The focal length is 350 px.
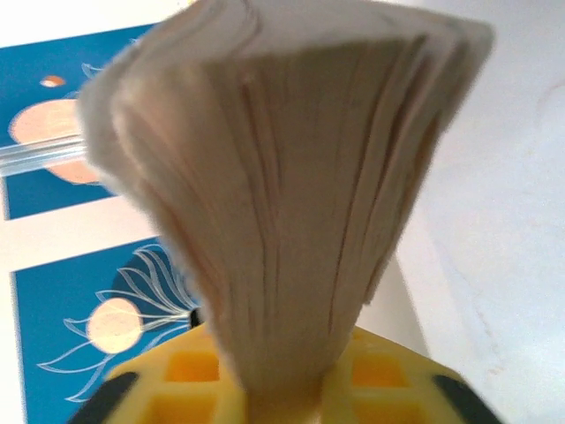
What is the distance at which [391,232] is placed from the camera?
2.43 inches

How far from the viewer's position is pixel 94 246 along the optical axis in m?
0.705

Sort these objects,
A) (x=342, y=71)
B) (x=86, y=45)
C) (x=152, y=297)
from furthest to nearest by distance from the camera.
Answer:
(x=152, y=297) → (x=86, y=45) → (x=342, y=71)

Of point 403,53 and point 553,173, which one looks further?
point 553,173

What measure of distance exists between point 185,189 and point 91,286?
29.30 inches

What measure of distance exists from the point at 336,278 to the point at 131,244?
72.3 cm

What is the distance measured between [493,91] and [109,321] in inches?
28.39

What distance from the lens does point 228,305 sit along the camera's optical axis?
6.2 centimetres

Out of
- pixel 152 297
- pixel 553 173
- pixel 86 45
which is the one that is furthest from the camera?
pixel 152 297

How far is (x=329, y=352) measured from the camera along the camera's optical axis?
71mm

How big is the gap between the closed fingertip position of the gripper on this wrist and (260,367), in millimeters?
31

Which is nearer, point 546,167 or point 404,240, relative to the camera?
point 546,167

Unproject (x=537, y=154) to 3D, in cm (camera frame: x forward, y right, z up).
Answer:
(31.3, 23.4, 5.3)

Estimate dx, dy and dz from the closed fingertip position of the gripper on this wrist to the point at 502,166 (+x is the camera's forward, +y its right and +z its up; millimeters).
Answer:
(263, 229, 81)

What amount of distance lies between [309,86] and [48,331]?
0.800 meters

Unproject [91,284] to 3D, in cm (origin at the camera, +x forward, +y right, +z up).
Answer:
(68.7, -37.8, -14.5)

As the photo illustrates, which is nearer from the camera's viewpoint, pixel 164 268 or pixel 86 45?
pixel 86 45

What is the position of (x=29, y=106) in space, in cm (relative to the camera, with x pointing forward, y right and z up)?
(61.4, -44.9, 18.9)

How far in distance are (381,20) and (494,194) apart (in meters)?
0.390

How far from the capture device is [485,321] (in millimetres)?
442

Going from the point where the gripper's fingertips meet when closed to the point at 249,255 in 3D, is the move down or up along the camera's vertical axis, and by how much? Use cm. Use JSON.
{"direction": "up", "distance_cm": 2.6}

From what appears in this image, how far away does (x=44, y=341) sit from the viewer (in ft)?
2.154

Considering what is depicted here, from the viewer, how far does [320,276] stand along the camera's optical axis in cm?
6.1

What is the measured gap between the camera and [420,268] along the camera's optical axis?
0.581 metres

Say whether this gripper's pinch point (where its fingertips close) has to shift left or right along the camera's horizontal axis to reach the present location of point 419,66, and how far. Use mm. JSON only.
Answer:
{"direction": "right", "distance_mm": 20}

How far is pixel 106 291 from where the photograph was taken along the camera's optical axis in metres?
0.686

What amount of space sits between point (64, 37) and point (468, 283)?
0.662 metres
